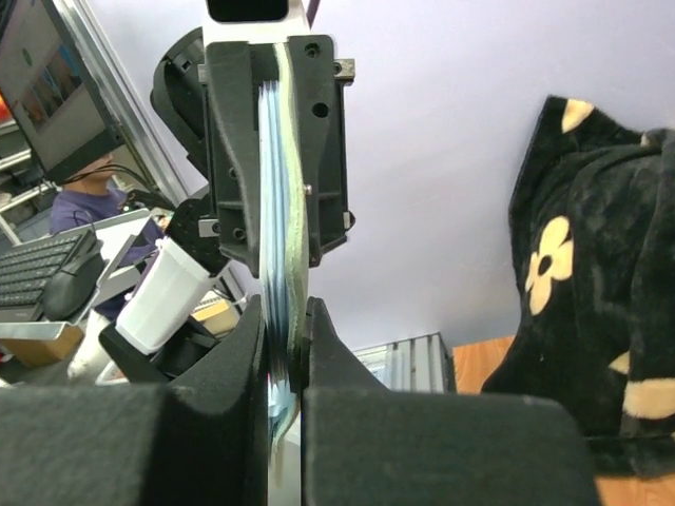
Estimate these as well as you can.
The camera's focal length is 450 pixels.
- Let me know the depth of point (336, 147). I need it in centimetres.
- 21.2 centimetres.
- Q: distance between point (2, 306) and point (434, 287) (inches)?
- 24.8 inches.
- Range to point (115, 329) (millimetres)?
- 465 millimetres.
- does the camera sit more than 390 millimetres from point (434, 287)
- Yes.
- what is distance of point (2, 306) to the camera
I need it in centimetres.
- 59.5 centimetres.
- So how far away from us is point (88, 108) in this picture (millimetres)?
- 517 millimetres.
